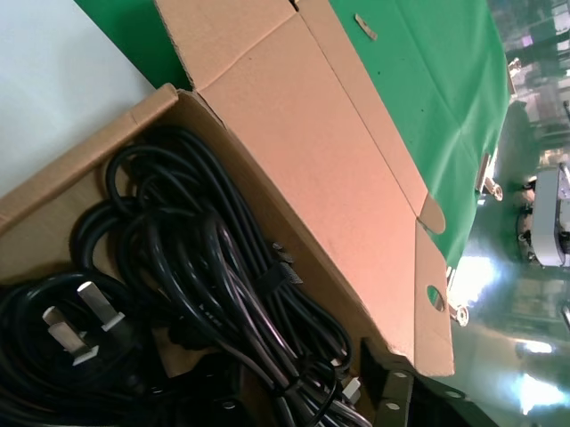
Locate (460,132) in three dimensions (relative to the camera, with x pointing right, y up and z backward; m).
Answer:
(0.240, 0.116, -0.480)

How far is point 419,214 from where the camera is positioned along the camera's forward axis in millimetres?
365

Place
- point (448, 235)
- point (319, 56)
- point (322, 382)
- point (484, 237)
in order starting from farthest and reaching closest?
point (484, 237), point (448, 235), point (319, 56), point (322, 382)

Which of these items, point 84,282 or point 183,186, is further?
point 183,186

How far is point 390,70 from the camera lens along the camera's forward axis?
14.58 inches

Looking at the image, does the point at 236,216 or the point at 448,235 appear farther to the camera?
the point at 448,235

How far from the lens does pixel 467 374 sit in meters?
2.352

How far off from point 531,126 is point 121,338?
4459 mm

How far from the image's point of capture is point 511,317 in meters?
2.982

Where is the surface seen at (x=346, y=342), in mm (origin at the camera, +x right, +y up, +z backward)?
(37, -79, -218)

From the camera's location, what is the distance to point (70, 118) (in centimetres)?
16.7

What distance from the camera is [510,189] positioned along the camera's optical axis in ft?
10.212

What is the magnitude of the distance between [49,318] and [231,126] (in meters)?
0.114

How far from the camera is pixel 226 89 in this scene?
7.00 inches

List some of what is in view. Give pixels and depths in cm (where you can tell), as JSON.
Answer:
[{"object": "three-pin plug", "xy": [76, 325], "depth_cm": 14.5}, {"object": "cables", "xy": [206, 268]}]

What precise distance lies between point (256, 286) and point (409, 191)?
0.759 feet

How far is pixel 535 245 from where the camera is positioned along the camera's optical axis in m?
3.039

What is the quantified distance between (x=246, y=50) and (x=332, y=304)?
0.162 meters
